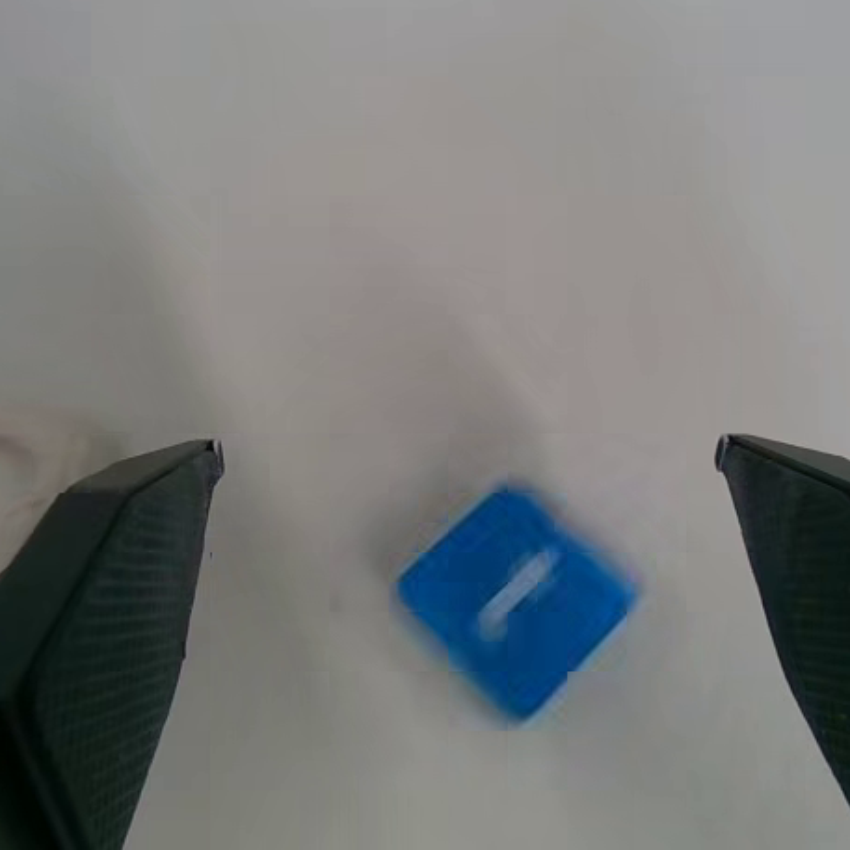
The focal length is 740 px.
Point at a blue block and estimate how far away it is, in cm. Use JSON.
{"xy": [512, 590], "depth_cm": 12.4}
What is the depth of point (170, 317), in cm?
16.3
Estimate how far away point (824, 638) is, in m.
0.076
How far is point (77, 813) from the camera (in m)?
0.062
